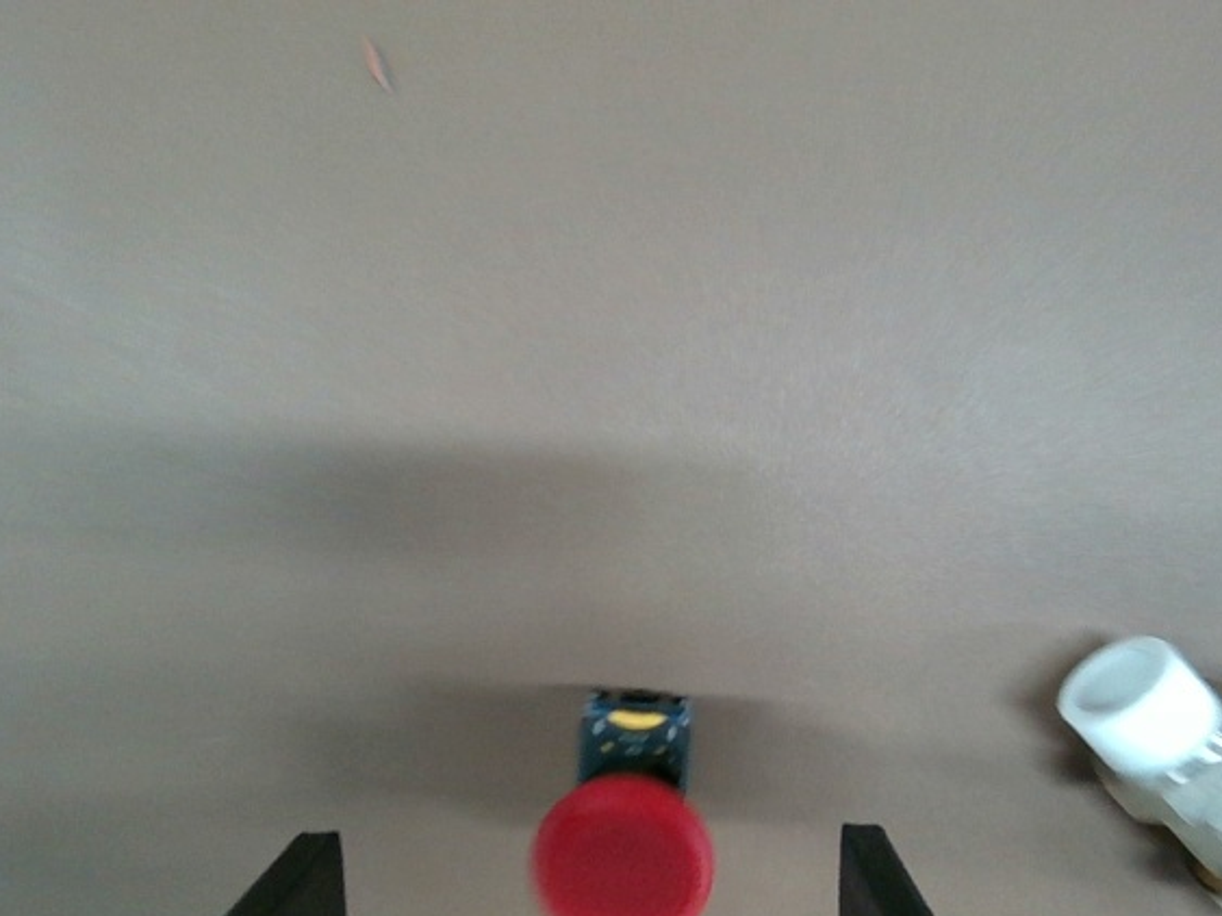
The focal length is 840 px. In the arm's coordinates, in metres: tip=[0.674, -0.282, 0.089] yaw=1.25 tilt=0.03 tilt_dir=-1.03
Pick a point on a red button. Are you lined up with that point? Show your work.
Red button: at (624, 862)
Spot straight below the gripper: (601, 819)
Gap right in the image ≈ 0.004 m
Gap up in the image ≈ -0.010 m
Image right, in the arm's axes = (cos(yaw), sin(yaw)) = (cos(1.25), sin(1.25)) = (0.315, 0.949)
Image up, in the arm's axes = (-sin(yaw), cos(yaw)) = (-0.949, 0.315)
Move = gap right × image right + gap up × image up = 0.004 × (0.315, 0.949) + (-0.010) × (-0.949, 0.315) = (0.011, 0.001) m
Goal = tip + move = (0.674, -0.282) + (0.011, 0.001) = (0.685, -0.281) m
Distance to move = √(0.011² + 0.001²) = 0.011 m
Lined up (within 0.02 m)? 0.011 < 0.02, so yes
